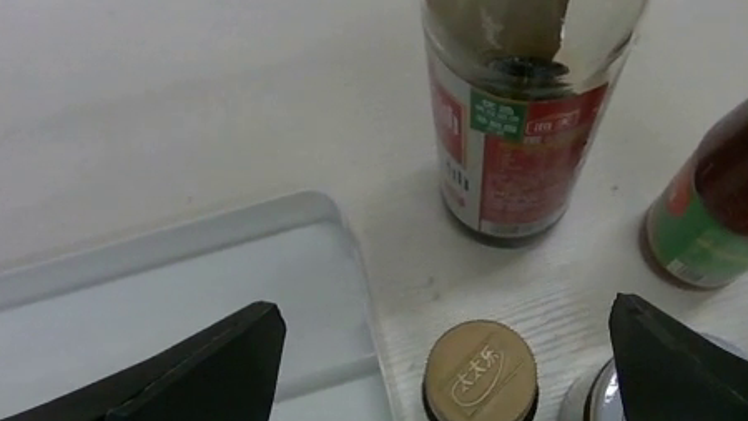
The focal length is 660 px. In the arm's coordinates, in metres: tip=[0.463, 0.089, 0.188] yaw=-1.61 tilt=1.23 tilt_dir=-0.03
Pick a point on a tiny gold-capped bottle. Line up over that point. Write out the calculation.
Tiny gold-capped bottle: pixel (482, 386)
Going straight down, the gripper lands at: (449, 330)
Gap right in the image ≈ 0.009 m
Gap up in the image ≈ -0.015 m
Image right, in the arm's axes = (cos(yaw), sin(yaw)) = (cos(-1.61), sin(-1.61)) = (-0.039, -0.999)
Image up, in the arm's axes = (-sin(yaw), cos(yaw)) = (0.999, -0.039)
Move = gap right * image right + gap up * image up = 0.009 * (-0.039, -0.999) + (-0.015) * (0.999, -0.039) = (-0.015, -0.008) m
New position = tip + move = (0.463, 0.089) + (-0.015, -0.008) = (0.448, 0.081) m
Length of the move = sqrt((-0.015)^2 + (-0.008)^2) = 0.017 m
Already lined up (within 0.02 m)? 0.017 < 0.02, so yes
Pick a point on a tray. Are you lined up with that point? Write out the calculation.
Tray: pixel (182, 282)
Going straight down, the gripper lands at: (449, 330)
Gap right in the image ≈ -0.138 m
Gap up in the image ≈ 0.055 m
Image right, in the arm's axes = (cos(yaw), sin(yaw)) = (cos(-1.61), sin(-1.61)) = (-0.039, -0.999)
Image up, in the arm's axes = (-sin(yaw), cos(yaw)) = (0.999, -0.039)
Move = gap right * image right + gap up * image up = -0.138 * (-0.039, -0.999) + 0.055 * (0.999, -0.039) = (0.060, 0.136) m
New position = tip + move = (0.463, 0.089) + (0.060, 0.136) = (0.523, 0.225) m
Length of the move = sqrt(0.060^2 + 0.136^2) = 0.149 m
Lined up (within 0.02 m)? 0.149 >= 0.02, so no
